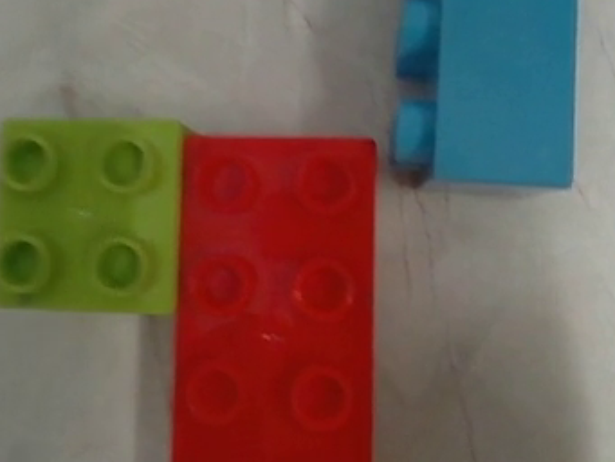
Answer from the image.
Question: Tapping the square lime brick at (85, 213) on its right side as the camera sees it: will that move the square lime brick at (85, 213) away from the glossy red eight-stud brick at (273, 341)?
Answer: yes

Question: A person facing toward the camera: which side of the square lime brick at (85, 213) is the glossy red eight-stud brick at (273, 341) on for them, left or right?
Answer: left

